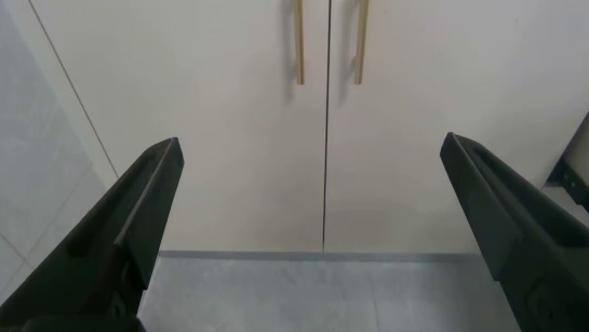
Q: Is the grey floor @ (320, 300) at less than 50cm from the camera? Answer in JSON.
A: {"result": false}
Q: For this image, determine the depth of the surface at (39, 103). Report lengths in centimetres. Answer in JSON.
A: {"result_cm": 49.9}
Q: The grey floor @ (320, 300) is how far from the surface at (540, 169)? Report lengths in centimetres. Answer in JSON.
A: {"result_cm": 52.9}
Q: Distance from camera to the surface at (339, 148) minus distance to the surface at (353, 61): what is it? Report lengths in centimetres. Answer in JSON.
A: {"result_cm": 11.1}
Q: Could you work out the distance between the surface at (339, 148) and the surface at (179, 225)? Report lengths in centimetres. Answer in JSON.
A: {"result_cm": 38.5}
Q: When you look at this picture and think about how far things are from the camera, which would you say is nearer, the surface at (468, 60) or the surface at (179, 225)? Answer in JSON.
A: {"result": "surface at (468, 60)"}
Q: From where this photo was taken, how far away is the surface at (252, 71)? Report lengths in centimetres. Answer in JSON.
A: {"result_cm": 49.1}
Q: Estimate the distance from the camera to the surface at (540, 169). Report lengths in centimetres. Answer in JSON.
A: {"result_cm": 61.1}
